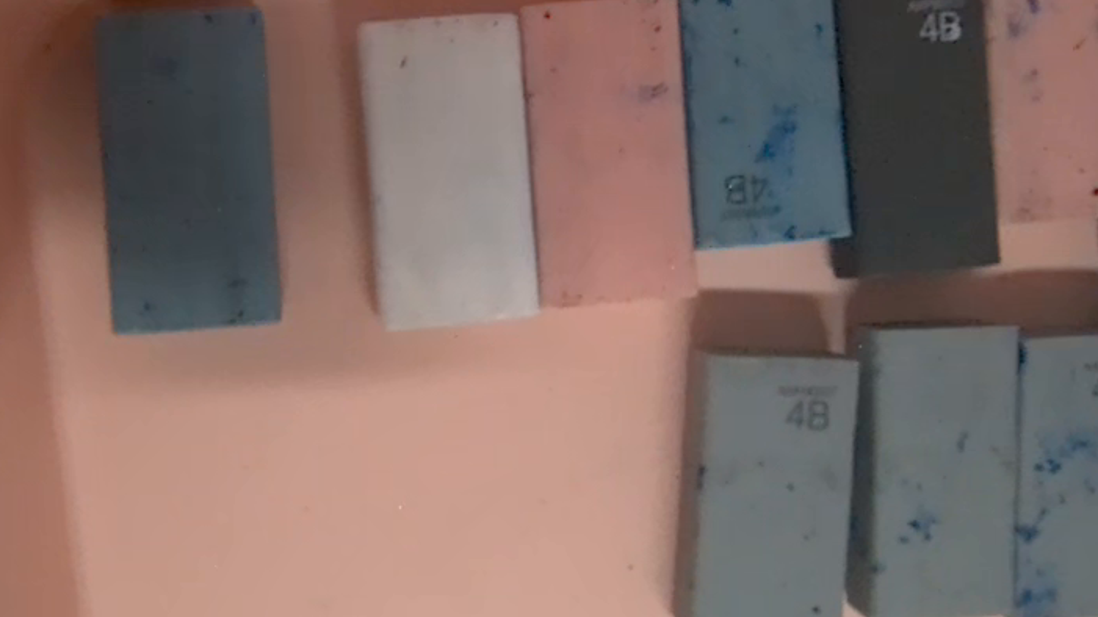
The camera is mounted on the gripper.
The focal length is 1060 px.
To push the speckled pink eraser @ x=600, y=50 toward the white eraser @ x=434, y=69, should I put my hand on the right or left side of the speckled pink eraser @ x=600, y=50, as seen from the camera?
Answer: Right.
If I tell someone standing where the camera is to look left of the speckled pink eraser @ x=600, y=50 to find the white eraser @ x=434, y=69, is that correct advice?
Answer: Yes.
